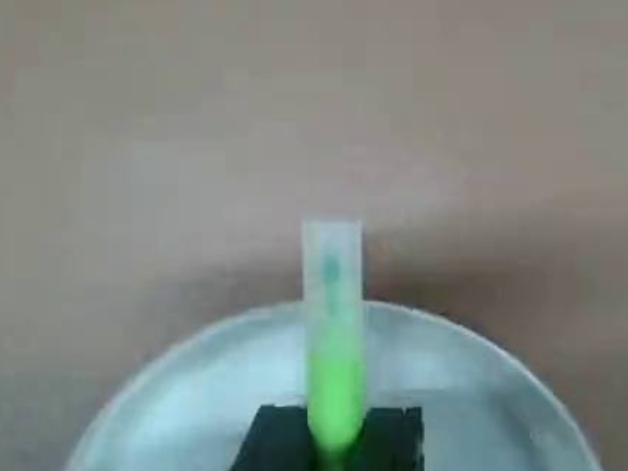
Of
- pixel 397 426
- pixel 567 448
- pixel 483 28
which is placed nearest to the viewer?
pixel 397 426

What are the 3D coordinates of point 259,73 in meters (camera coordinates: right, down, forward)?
(-0.019, -0.058, 0.208)

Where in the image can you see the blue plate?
(483, 416)

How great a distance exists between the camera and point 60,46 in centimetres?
21.3

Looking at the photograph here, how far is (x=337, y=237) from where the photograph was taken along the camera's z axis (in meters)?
0.13

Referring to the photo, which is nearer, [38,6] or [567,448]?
[567,448]

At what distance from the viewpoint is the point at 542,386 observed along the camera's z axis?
17.9 centimetres

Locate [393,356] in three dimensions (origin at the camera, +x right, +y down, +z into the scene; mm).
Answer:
(27, 42, 191)

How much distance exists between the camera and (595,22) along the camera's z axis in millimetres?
201

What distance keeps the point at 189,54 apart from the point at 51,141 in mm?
58

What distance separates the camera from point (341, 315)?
0.13 m

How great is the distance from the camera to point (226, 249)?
20.7 cm

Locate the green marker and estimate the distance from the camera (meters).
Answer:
[334,388], 0.128 meters

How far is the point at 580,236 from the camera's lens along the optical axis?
198 millimetres

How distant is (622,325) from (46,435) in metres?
0.21

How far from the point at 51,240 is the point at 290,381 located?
99 millimetres

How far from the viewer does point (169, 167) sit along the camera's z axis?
8.23 inches

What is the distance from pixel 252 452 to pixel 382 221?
0.343 feet

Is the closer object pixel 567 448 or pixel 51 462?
pixel 567 448
